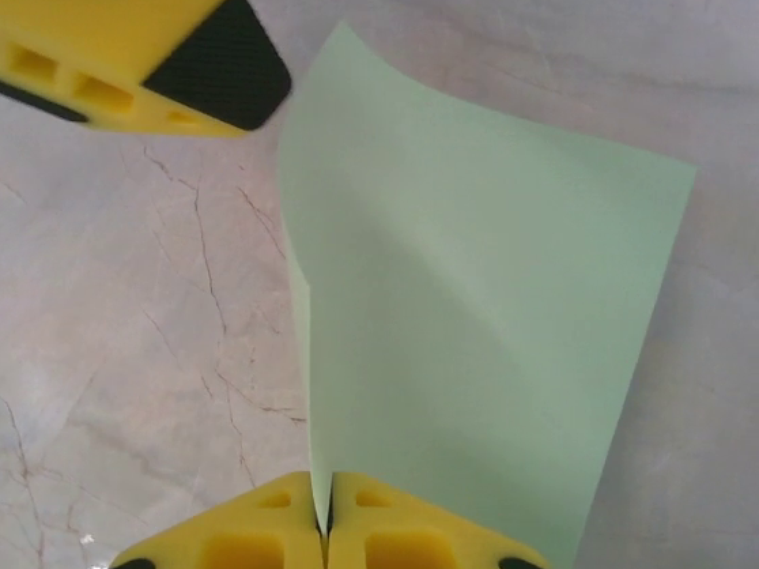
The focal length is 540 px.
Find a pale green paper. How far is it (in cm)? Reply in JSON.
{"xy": [482, 251], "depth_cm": 14.9}
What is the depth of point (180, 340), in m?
0.159
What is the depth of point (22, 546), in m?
0.138
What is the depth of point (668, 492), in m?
0.113
